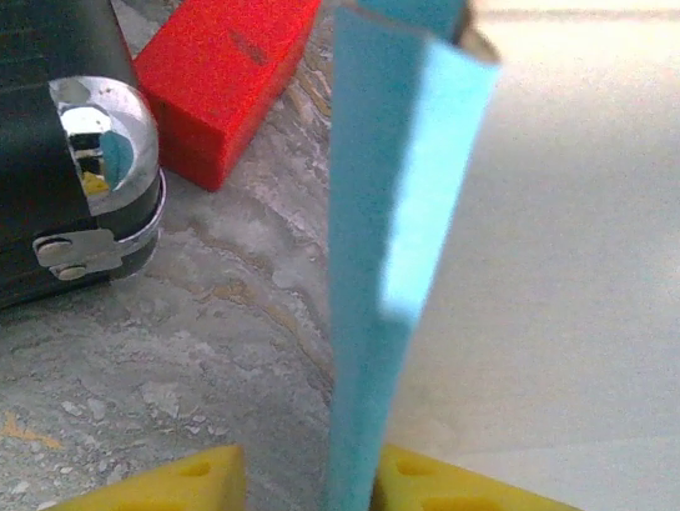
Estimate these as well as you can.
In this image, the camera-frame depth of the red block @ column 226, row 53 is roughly 0.124 m.
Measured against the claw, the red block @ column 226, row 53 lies left.
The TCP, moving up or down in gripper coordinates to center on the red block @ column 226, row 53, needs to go 0.072 m up.
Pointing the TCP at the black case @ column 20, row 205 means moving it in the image up.
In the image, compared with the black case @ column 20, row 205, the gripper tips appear lower.
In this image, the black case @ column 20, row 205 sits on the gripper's left.
